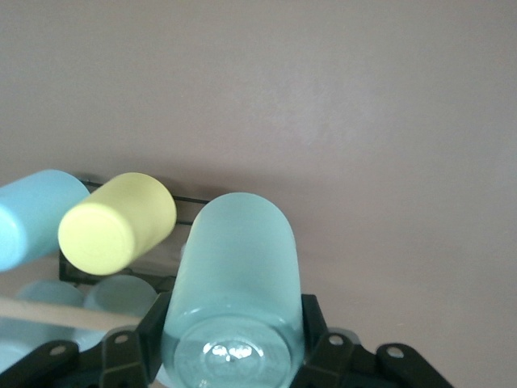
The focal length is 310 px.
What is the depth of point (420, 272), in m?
0.405
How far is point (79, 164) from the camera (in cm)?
37.7
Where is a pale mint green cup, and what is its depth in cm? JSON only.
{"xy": [234, 326], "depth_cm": 11.1}
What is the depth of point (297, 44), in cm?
35.3
